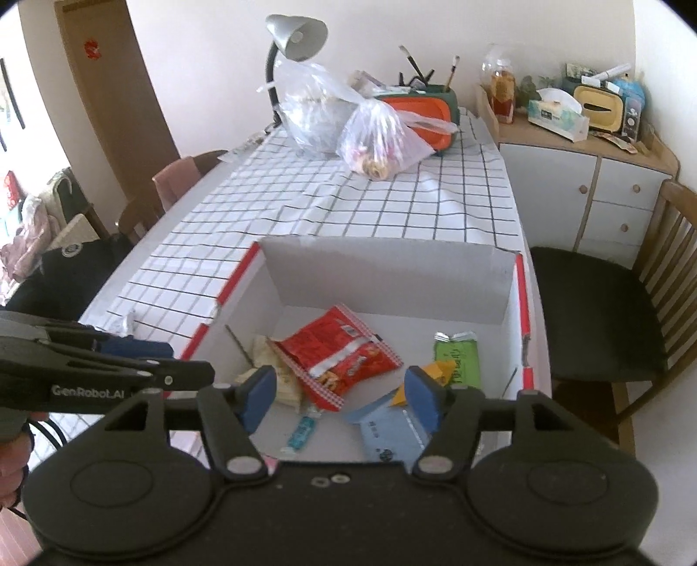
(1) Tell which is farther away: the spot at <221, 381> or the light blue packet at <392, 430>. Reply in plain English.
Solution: Between the light blue packet at <392, 430> and the spot at <221, 381>, the one that lies farther from the camera is the spot at <221, 381>.
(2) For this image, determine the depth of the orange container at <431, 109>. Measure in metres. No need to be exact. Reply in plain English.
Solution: Looking through the camera, the orange container at <431, 109> is about 0.56 metres away.
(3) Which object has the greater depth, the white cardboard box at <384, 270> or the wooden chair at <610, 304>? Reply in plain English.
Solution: In terms of distance to the camera, between the white cardboard box at <384, 270> and the wooden chair at <610, 304> the larger belongs to the wooden chair.
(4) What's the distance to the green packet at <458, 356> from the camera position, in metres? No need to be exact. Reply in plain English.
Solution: Measured from the camera, the green packet at <458, 356> is 0.30 metres away.
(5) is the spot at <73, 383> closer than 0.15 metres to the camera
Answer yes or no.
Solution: yes
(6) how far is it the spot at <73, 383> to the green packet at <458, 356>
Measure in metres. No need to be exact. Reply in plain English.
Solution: From the spot at <73, 383> to the green packet at <458, 356> it is 0.31 metres.
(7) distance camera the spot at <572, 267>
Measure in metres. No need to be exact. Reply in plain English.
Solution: The spot at <572, 267> lies at roughly 0.77 metres from the camera.
